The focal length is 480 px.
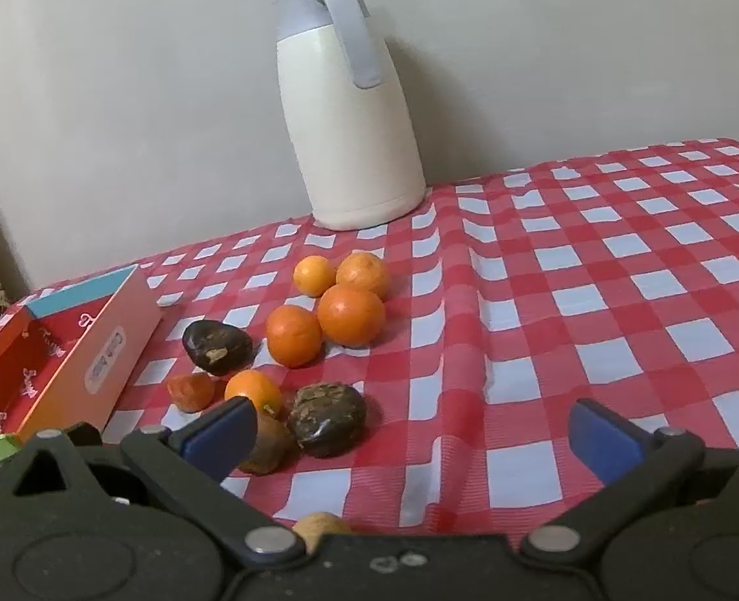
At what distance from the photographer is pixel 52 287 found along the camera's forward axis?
0.665 meters

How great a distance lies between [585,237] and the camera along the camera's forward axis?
0.355 m

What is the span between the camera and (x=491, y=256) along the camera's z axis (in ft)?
1.205

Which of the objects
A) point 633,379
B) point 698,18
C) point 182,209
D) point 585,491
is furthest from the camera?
point 182,209

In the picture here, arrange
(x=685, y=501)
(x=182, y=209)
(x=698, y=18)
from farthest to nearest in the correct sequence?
(x=182, y=209)
(x=698, y=18)
(x=685, y=501)

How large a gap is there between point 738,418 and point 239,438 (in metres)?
0.204

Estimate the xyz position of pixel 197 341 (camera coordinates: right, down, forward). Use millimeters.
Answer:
(-119, 28, 318)

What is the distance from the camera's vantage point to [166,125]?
0.593 meters

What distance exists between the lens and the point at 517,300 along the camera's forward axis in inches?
12.04

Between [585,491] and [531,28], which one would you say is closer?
[585,491]

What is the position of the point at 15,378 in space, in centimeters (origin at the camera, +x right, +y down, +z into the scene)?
(-35.8, 7.9, 38.4)

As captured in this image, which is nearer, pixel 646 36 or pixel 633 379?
pixel 633 379

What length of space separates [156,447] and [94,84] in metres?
0.694

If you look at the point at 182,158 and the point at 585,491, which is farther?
the point at 182,158

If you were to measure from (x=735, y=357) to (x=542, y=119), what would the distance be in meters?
0.430

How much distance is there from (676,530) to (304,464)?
20.0cm

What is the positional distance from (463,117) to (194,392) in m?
0.447

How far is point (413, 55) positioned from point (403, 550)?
0.570 meters

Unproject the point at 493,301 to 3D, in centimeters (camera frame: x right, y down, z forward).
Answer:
(8.2, 0.1, 31.1)

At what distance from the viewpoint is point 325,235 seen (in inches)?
20.03

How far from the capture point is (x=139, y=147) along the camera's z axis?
611 mm

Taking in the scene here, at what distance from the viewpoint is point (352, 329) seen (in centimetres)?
29.4

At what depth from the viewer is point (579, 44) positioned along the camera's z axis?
48.7 cm
